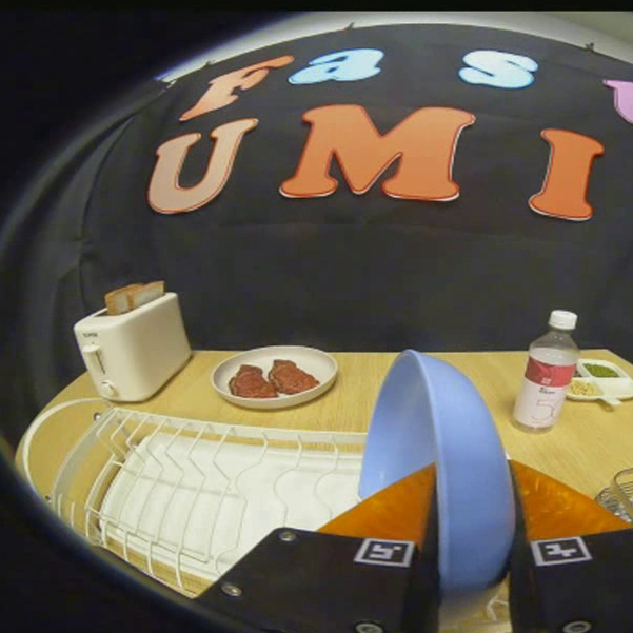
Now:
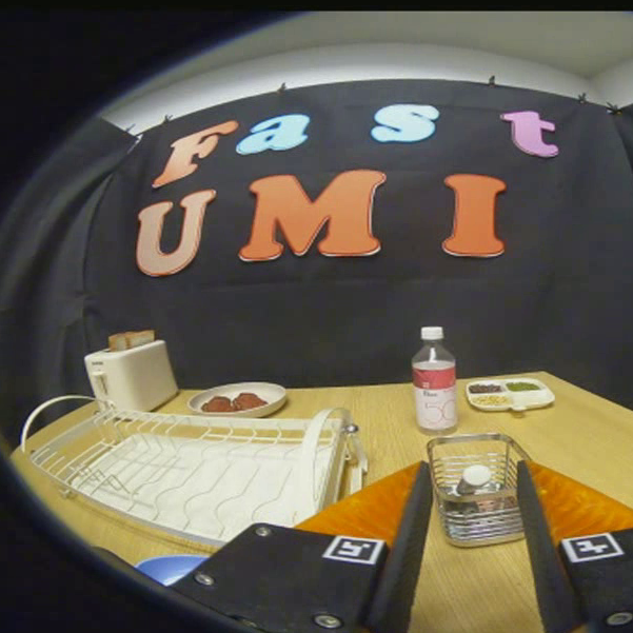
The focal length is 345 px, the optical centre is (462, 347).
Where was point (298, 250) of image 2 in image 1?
[357, 187]
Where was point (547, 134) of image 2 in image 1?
out of view
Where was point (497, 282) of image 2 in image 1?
[578, 249]
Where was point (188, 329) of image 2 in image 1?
[205, 274]
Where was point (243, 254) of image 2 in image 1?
[285, 188]
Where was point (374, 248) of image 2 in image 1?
[451, 193]
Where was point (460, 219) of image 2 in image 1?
[552, 176]
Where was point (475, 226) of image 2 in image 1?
[566, 186]
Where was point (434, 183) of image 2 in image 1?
[528, 134]
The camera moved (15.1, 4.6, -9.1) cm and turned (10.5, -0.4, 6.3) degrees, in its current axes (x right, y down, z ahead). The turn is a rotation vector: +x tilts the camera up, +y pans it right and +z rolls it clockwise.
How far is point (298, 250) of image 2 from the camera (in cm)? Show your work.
In image 1: (357, 187)
Lens distortion: too large to triangulate
Depth ≈ 67.6 cm
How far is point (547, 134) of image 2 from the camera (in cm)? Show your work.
In image 1: out of view, so can't triangulate
Depth ≈ 76.0 cm
